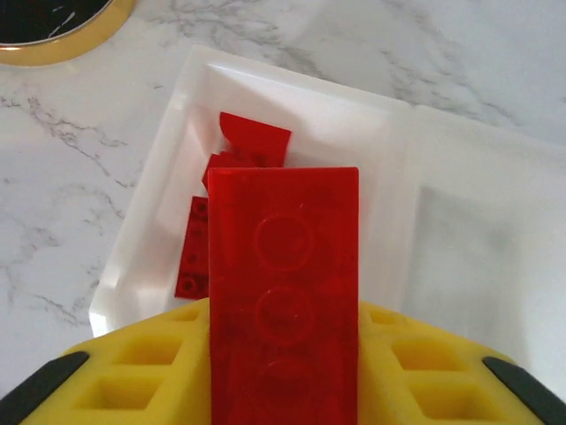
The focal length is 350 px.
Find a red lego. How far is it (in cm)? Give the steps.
Location: (284, 223)
Edge pixels: (210, 296), (357, 296)
Apparent size = 357 - 210 = 147 px
Real size: about 3.1 cm
Depth = focal length * real size / apparent size = 350 * 3.1 / 147 = 7.4 cm
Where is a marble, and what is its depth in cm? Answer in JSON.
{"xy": [484, 61], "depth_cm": 28.3}
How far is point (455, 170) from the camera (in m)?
0.214
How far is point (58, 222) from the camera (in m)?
0.233
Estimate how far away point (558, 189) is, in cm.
19.8
